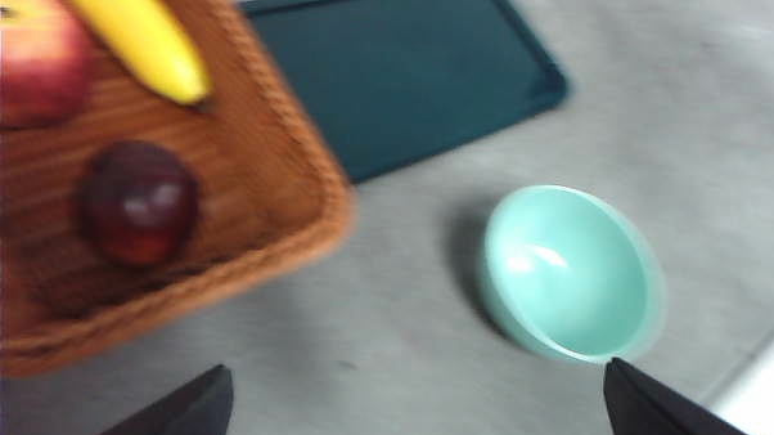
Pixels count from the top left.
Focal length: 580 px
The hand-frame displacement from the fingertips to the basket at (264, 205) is 10 cm to the left, 4 cm down and 24 cm forward.
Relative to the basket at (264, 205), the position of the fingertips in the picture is lower.
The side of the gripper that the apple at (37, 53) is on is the left.
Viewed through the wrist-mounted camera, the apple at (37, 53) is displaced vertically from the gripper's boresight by 5 cm up.
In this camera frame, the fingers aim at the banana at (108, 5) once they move up.
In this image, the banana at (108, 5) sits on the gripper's left.
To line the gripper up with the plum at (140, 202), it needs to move 14 cm to the left.
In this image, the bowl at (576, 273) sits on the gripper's right.
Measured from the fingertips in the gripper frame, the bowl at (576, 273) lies 11 cm to the right, 11 cm down and 29 cm forward.
